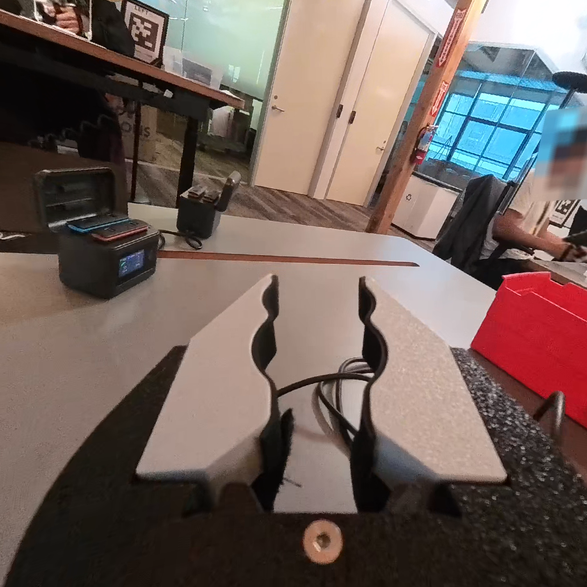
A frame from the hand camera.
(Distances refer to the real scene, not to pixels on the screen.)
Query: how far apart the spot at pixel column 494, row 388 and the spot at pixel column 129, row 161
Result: 12.9 feet
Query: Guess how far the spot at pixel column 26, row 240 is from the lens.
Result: 1.2 feet
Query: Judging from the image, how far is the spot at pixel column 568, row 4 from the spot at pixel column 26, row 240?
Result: 18.5 feet
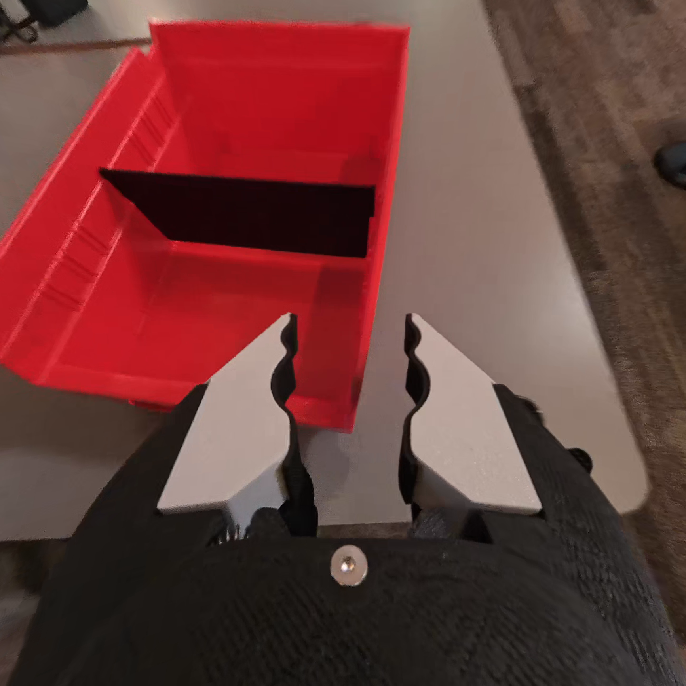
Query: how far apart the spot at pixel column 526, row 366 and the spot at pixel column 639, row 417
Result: 3.2 feet
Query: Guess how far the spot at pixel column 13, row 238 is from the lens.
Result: 0.6 feet
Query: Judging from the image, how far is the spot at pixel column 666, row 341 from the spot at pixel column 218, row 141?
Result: 4.3 feet
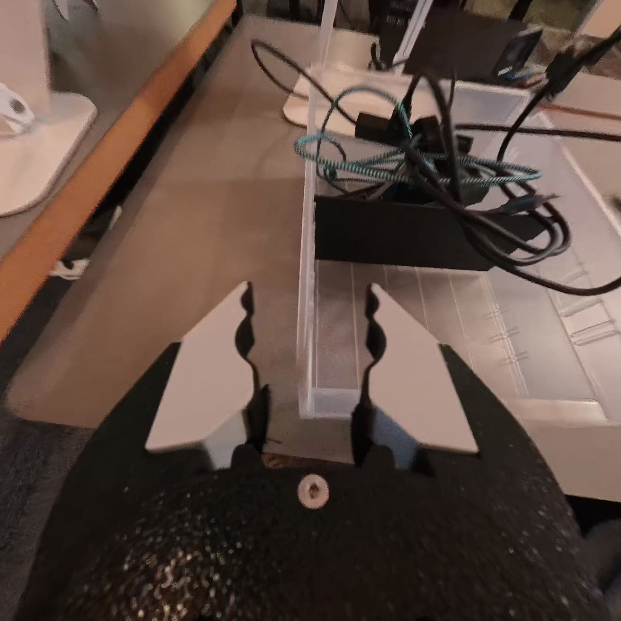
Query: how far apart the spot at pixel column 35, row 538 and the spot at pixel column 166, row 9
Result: 4.1 feet
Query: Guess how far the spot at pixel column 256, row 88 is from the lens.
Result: 1.3 feet
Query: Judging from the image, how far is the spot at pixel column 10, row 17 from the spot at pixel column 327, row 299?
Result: 1.2 feet
